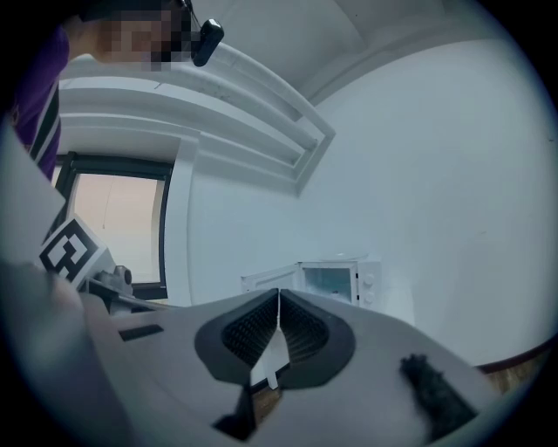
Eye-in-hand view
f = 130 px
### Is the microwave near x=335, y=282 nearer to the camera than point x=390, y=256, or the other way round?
Point x=390, y=256.

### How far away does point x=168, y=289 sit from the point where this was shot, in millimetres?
460 mm.

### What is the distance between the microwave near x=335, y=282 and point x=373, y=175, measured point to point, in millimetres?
778 mm.

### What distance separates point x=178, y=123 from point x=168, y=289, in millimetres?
1034 mm.

